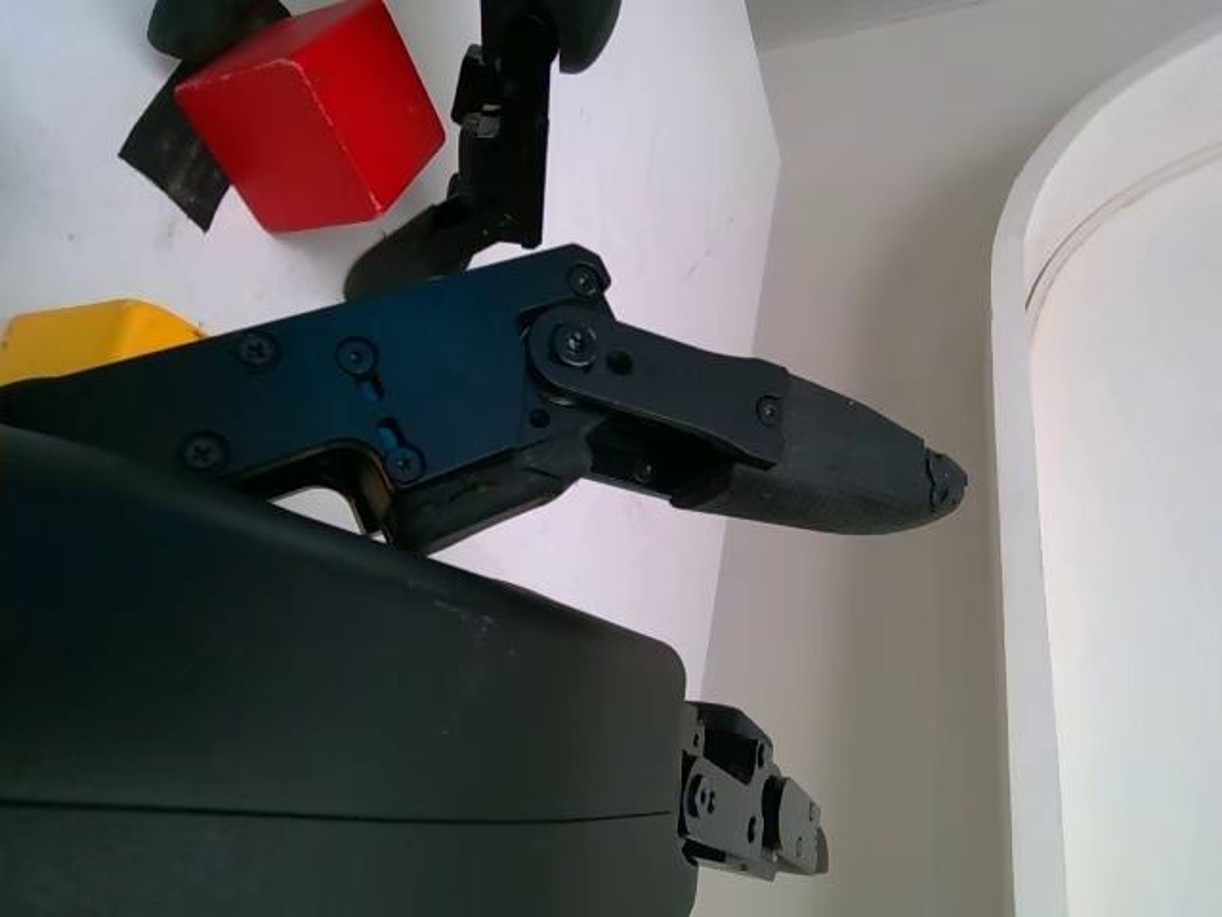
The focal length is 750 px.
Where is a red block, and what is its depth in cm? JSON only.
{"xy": [316, 115], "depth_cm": 20.2}
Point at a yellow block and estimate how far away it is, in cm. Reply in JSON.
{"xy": [58, 342], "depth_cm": 16.5}
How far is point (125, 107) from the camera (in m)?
0.200
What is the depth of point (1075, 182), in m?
0.857
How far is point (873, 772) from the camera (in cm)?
66.5
